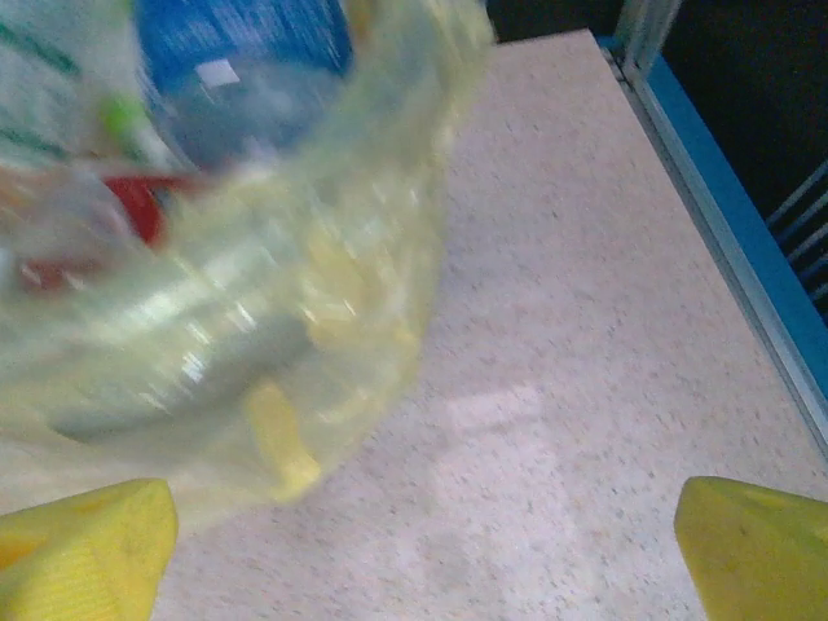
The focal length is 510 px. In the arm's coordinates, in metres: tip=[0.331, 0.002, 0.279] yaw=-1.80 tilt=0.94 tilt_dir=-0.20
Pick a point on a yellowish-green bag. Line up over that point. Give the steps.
Yellowish-green bag: pixel (278, 453)
Going straight down, the gripper lands at: (438, 558)
Offset right in the picture ~ -0.045 m
Offset up in the picture ~ 0.021 m
Picture right, in the arm's axes = (cos(yaw), sin(yaw)) = (cos(-1.80), sin(-1.80)) = (-0.227, -0.974)
Picture up, in the arm's axes = (-sin(yaw), cos(yaw)) = (0.974, -0.227)
Move = offset right * picture right + offset up * picture up = -0.045 * (-0.227, -0.974) + 0.021 * (0.974, -0.227) = (0.031, 0.039) m
Target = tip + move = (0.331, 0.002) + (0.031, 0.039) = (0.362, 0.041) m
Distance to move = sqrt(0.031**2 + 0.039**2) = 0.050 m
Lined up already (within 0.02 m)? 0.050 >= 0.02, so no
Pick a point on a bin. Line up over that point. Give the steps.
Bin: pixel (155, 325)
Going straight down, the gripper lands at: (438, 558)
Offset right in the picture ~ -0.054 m
Offset up in the picture ~ 0.034 m
Picture right, in the arm's axes = (cos(yaw), sin(yaw)) = (cos(-1.80), sin(-1.80)) = (-0.227, -0.974)
Picture up, in the arm's axes = (-sin(yaw), cos(yaw)) = (0.974, -0.227)
Move = offset right * picture right + offset up * picture up = -0.054 * (-0.227, -0.974) + 0.034 * (0.974, -0.227) = (0.045, 0.045) m
Target = tip + move = (0.331, 0.002) + (0.045, 0.045) = (0.376, 0.047) m
Distance to move = sqrt(0.045**2 + 0.045**2) = 0.064 m
Lined up already (within 0.02 m)? 0.064 >= 0.02, so no
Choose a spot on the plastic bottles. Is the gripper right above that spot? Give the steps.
Plastic bottles: pixel (246, 65)
Going straight down, the gripper lands at: (438, 558)
Offset right in the picture ~ -0.048 m
Offset up in the picture ~ 0.113 m
Picture right, in the arm's axes = (cos(yaw), sin(yaw)) = (cos(-1.80), sin(-1.80)) = (-0.227, -0.974)
Picture up, in the arm's axes = (-sin(yaw), cos(yaw)) = (0.974, -0.227)
Move = offset right * picture right + offset up * picture up = -0.048 * (-0.227, -0.974) + 0.113 * (0.974, -0.227) = (0.121, 0.021) m
Target = tip + move = (0.331, 0.002) + (0.121, 0.021) = (0.452, 0.023) m
Distance to move = sqrt(0.121**2 + 0.021**2) = 0.123 m
Lined up (within 0.02 m)? 0.123 >= 0.02, so no
